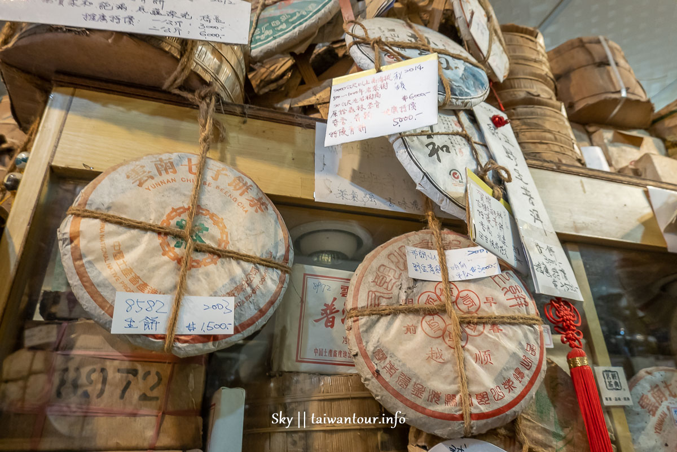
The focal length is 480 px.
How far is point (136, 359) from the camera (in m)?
0.400
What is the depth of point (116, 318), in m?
0.354
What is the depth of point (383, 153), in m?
0.566
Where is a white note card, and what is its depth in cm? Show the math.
Position in the image: (529, 211)
Opposite edges: (483, 102), (565, 298)
Size in pixels = √((565 − 483)² + (298 − 102)²) = 212 px
Physical size ≈ 22.6 cm
Depth = focal length × physical size ÷ size in pixels = 480 × 22.6 ÷ 212 = 51.2 cm
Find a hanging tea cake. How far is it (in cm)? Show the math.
Position in the image: (163, 255)
Opposite edges: (60, 226), (291, 259)
Size in pixels = √((291 − 60)² + (259 − 226)²) = 233 px
Physical size ≈ 19.3 cm
Depth = focal length × physical size ÷ size in pixels = 480 × 19.3 ÷ 233 = 39.8 cm
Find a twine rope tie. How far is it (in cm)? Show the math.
Position in the image: (190, 214)
Opposite edges: (170, 350), (199, 90)
Size in pixels = √((199 − 170)² + (350 − 90)²) = 262 px
Physical size ≈ 21.8 cm
Depth = focal length × physical size ÷ size in pixels = 480 × 21.8 ÷ 262 = 39.9 cm
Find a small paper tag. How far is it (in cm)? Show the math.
Position in the image: (160, 309)
Opposite edges: (113, 312), (233, 315)
Size in pixels = √((233 − 113)² + (315 − 312)²) = 120 px
Physical size ≈ 9.2 cm
Depth = focal length × physical size ÷ size in pixels = 480 × 9.2 ÷ 120 = 36.8 cm
